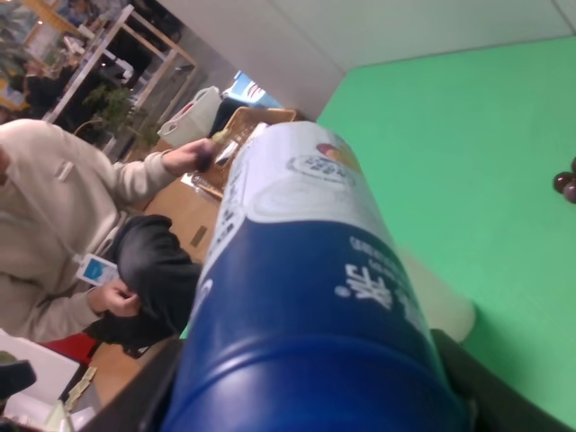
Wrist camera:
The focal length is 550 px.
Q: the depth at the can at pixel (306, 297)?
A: 0.09 meters
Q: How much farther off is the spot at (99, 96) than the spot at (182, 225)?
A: 1.01 meters
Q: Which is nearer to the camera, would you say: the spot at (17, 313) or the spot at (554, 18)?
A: the spot at (554, 18)
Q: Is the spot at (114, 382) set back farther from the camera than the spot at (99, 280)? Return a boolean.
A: true
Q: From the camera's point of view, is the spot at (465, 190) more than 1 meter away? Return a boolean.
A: false
